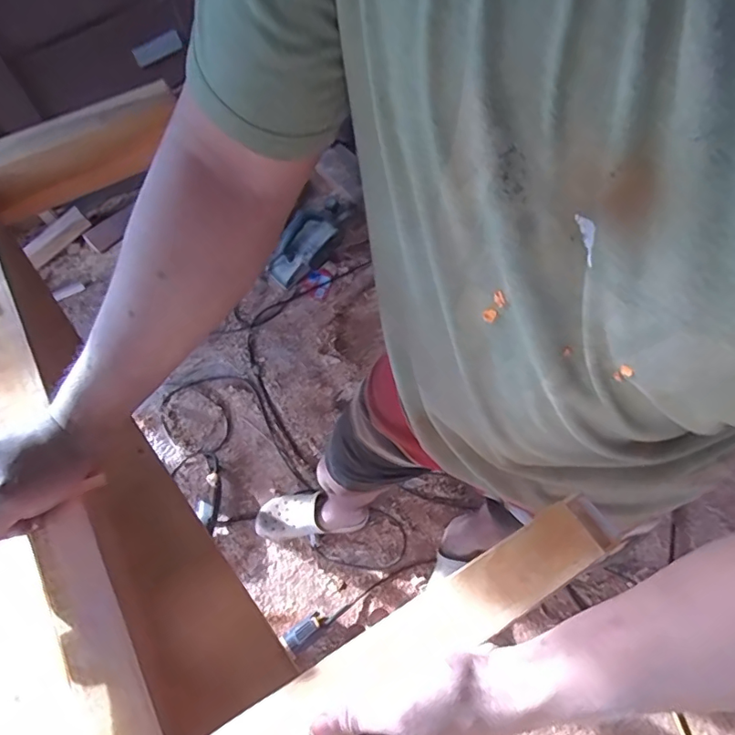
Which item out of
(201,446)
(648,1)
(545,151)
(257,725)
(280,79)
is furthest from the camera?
(201,446)

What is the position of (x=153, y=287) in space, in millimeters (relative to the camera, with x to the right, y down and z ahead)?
(-148, -54, 347)

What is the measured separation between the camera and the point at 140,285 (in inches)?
13.66

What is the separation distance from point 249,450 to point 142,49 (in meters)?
1.329

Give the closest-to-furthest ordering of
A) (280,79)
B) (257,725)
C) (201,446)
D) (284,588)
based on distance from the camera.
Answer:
(280,79) < (257,725) < (284,588) < (201,446)

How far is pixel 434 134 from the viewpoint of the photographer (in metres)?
0.235

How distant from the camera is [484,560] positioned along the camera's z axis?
38.6cm

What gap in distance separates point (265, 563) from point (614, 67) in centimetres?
124.1

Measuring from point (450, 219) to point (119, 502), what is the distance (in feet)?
1.301

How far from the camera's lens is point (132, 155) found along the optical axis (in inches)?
26.05

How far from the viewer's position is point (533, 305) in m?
0.264

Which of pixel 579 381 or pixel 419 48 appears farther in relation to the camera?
pixel 579 381

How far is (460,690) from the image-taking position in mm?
303

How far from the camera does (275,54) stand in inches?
10.46

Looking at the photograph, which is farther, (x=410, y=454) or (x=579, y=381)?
(x=410, y=454)

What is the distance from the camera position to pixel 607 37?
0.182m

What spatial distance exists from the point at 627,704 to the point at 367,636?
0.169 m

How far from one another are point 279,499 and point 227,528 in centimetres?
16.1

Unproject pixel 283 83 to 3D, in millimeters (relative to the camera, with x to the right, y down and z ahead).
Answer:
(-45, -149, 277)

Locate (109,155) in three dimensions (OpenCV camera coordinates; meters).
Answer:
(-0.324, -0.264, 0.640)

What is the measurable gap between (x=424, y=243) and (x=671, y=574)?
26.8 centimetres

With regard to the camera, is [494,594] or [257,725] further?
[494,594]

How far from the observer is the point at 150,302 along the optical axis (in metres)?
0.348
